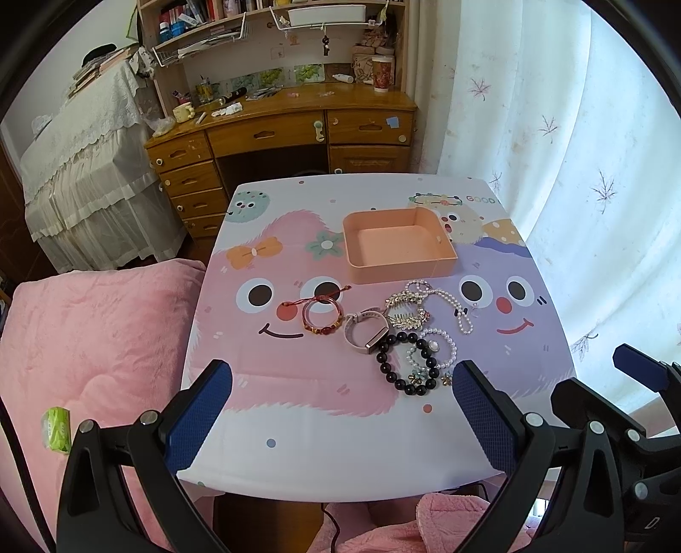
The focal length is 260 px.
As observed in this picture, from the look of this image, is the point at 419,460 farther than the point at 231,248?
No

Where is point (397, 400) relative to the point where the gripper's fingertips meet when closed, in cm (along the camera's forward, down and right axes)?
(19.4, 11.5, 7.8)

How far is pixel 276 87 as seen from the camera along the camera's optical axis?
3.368 ft

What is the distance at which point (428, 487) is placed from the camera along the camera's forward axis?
25.2 cm

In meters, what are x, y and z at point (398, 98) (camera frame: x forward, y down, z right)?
(0.843, -0.776, 0.242)

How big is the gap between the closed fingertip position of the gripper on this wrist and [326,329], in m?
0.255

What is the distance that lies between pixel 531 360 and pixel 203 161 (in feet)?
4.247

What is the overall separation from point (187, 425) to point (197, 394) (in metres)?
0.013

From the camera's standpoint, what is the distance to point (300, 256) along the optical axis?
1.537ft

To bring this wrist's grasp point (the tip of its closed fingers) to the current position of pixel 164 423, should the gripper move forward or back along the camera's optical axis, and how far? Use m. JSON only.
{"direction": "back", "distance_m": 0.068}

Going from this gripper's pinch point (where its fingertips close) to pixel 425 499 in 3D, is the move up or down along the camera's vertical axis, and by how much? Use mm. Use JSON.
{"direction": "down", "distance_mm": 172}

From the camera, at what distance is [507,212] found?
527 millimetres

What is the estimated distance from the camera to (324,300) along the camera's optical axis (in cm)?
41.5

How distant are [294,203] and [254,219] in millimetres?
96

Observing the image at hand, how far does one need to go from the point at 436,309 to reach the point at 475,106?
54.6 centimetres

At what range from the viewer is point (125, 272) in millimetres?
648

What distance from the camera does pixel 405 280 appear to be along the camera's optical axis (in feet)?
1.409

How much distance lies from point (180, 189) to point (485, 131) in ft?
4.206

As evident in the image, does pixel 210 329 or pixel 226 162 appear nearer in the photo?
pixel 210 329

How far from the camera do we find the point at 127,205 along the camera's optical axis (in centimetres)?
95.0

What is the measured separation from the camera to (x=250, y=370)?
35.5 centimetres

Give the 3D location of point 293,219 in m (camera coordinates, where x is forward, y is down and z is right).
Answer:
(0.525, -0.144, -0.095)

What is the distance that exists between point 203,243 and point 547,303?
158.7cm

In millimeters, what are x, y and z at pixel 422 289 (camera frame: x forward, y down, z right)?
(418, 0, 138)

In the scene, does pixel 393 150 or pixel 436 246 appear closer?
pixel 436 246

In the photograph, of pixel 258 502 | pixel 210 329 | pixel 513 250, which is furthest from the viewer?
pixel 258 502

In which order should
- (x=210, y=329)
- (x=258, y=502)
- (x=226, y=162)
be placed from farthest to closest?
(x=226, y=162) > (x=258, y=502) > (x=210, y=329)
